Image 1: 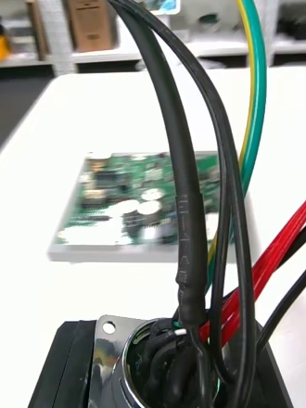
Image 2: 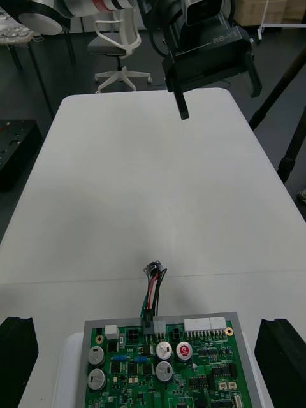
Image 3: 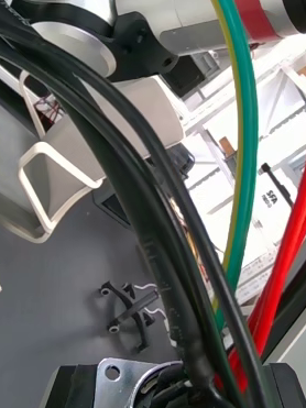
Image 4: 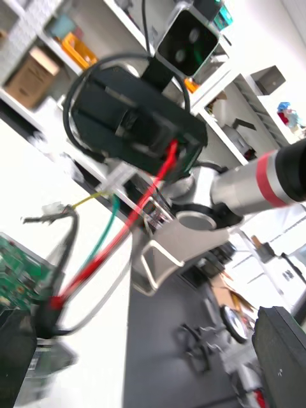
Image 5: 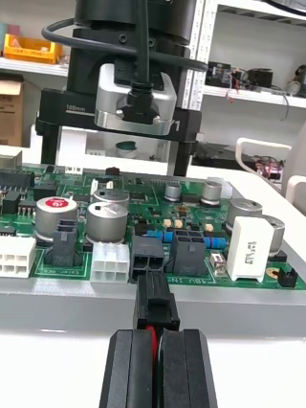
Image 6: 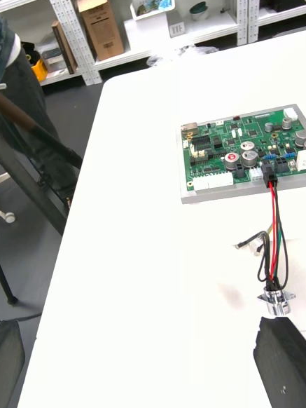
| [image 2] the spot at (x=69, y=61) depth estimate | 350.3 centimeters |
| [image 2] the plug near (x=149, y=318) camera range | 30.5 centimeters |
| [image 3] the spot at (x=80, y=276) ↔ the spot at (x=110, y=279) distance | 26.0 centimeters |
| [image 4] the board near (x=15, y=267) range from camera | 33.0 centimeters |
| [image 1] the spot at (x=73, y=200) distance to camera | 40.1 centimeters |
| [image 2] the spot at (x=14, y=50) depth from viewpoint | 334.9 centimeters |
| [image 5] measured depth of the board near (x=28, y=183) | 22.8 centimeters |
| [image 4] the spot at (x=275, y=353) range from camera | 8.3 centimeters |
